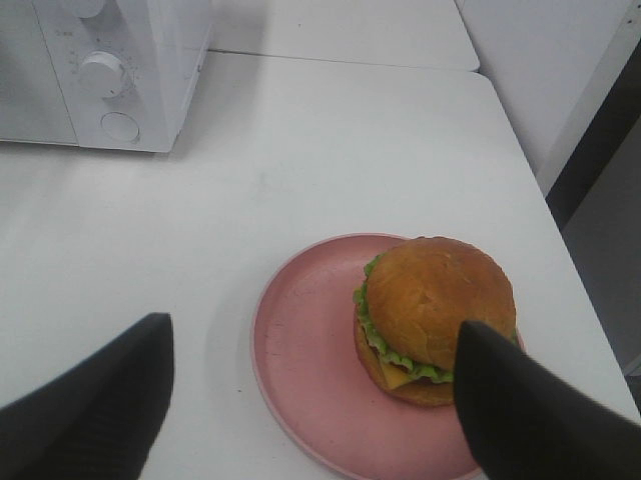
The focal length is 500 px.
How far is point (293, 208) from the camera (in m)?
0.488
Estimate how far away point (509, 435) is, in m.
0.103
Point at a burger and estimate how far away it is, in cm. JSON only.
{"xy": [436, 315], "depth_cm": 28.9}
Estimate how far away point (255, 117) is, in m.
0.589
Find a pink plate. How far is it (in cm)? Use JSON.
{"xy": [305, 371], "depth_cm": 35.4}
